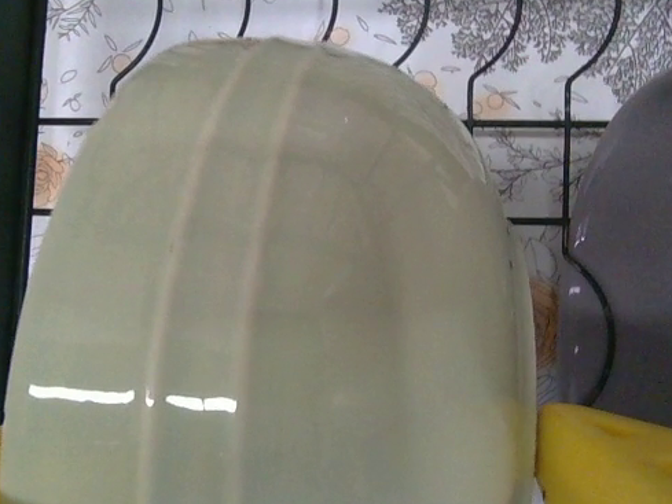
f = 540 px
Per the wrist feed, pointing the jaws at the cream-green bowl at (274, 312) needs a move up.
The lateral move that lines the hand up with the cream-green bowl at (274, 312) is 5 millimetres left.
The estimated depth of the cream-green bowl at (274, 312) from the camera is 69 millimetres.
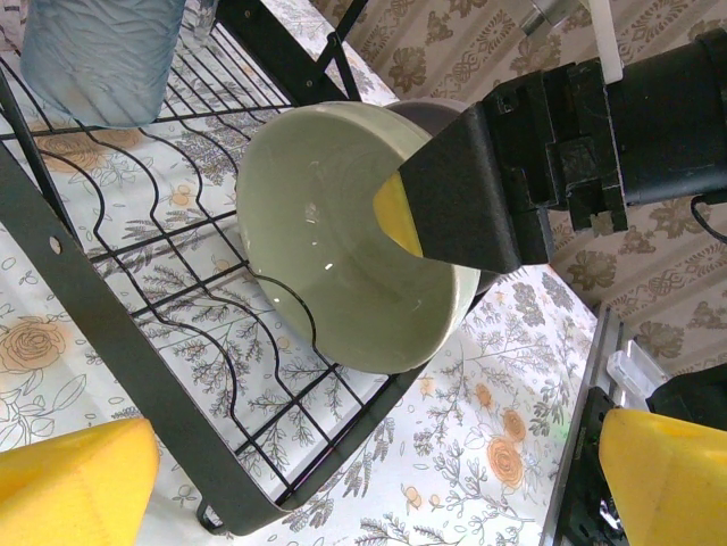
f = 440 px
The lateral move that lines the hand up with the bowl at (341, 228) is 19 millimetres left.
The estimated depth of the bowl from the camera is 284 millimetres.
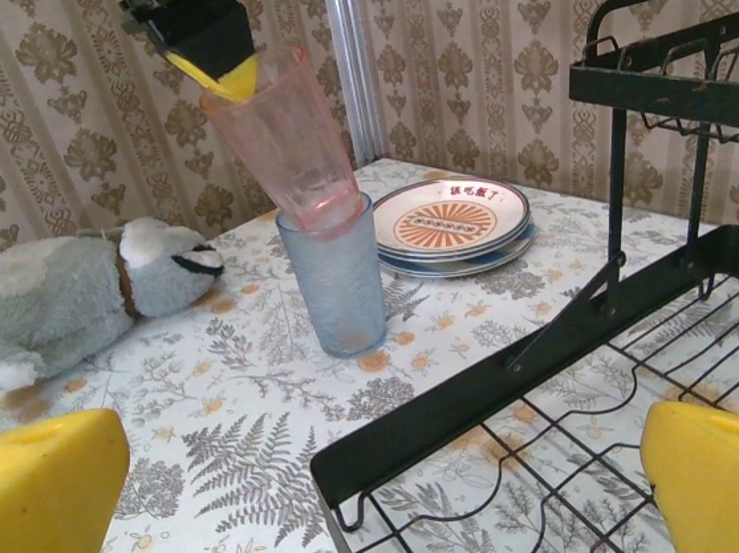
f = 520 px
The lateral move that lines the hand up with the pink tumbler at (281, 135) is 66 millimetres left.
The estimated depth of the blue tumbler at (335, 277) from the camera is 429 millimetres.
